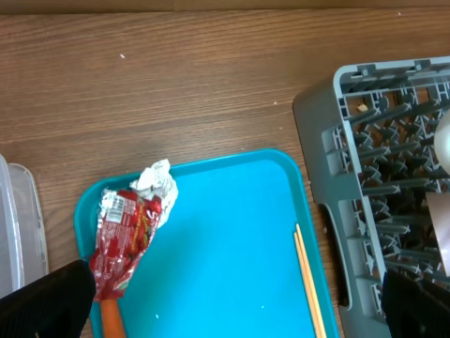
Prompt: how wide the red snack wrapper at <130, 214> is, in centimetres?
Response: 5.7

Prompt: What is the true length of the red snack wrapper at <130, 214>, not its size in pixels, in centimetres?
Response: 12.3

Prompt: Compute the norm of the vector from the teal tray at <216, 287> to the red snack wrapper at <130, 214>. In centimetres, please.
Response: 15.0

